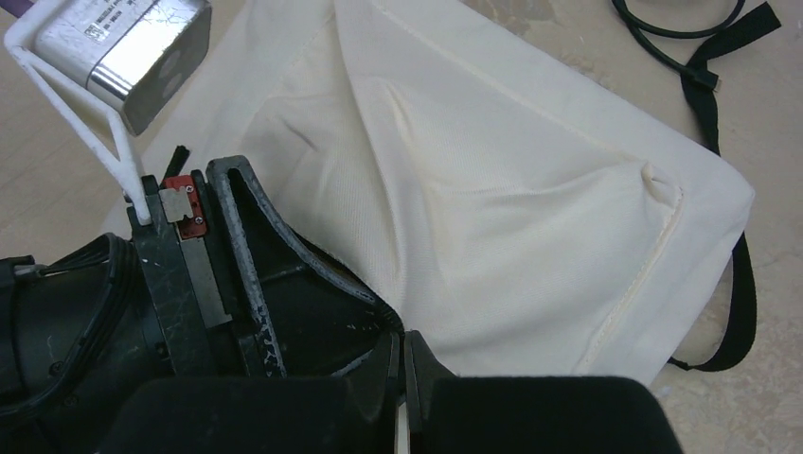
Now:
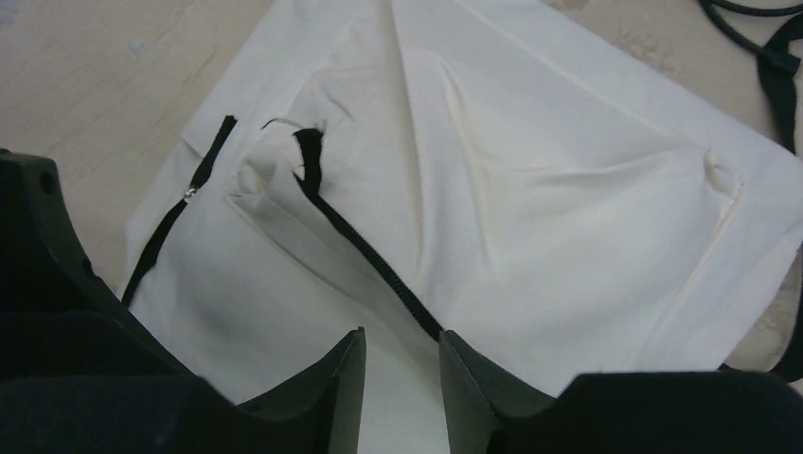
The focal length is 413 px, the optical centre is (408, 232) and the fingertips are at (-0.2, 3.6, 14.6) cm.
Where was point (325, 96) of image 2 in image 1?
[281, 125]
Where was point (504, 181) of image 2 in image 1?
[454, 203]
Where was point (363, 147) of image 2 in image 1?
[328, 176]
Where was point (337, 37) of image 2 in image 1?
[290, 63]
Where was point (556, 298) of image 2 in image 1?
[512, 307]
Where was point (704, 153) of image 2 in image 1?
[641, 168]
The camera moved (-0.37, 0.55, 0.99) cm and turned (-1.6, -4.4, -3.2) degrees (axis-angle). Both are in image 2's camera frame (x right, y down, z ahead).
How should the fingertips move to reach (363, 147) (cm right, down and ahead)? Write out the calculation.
In image 1: (328, 176)
Lens distortion: small
Corrected for the turn = (328, 176) rotated by (1.6, 4.4, 3.2) degrees = (364, 161)
Parallax in y = 161 - 147 = 14 px
Pixels from centre = 161 - 232 = -71 px
Depth = (focal length * move down - pixels from centre * move ahead) / parallax = (413 * 0.55 - (-71) * 0.99) / 14 = (227.15 - (-70.29)) / 14 = 297.44 / 14 = 21.2 cm
Right of the camera = (x - centre x) * depth / focal length = (363 - 408) * 21.2 / 413 = -2.3 cm
Down from the camera = (y - centre y) * depth / focal length = (147 - 232) * 21.2 / 413 = -4.4 cm
Offset = (right, down, depth) - fingertips = (-2.3, -4.4, 21.2) - (-0.2, 3.6, 14.6) = (-2.1, -8.0, 6.6) cm
If I closed now, would that point be between the fingertips? no
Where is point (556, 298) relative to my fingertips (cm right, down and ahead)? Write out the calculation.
In image 1: (512, 307)
Lens distortion: small
Corrected for the turn = (512, 307) rotated by (1.6, 4.4, 3.2) degrees = (542, 303)
Parallax in x = 542 - 556 = -14 px
Pixels from centre = 542 - 408 = 134 px
Depth = (focal length * move right - pixels from centre * move ahead) / parallax = (413 * (-0.37) - 134 * 0.99) / (-14) = (-152.81 - 132.66) / (-14) = -285.47 / (-14) = 20.4 cm
Right of the camera = (x - centre x) * depth / focal length = (556 - 408) * 20.4 / 413 = 7.3 cm
Down from the camera = (y - centre y) * depth / focal length = (298 - 232) * 20.4 / 413 = 3.3 cm
Offset = (right, down, depth) - fingertips = (7.3, 3.3, 20.4) - (-0.2, 3.6, 14.6) = (7.5, -0.3, 5.8) cm
If I closed now, would that point be between the fingertips? no
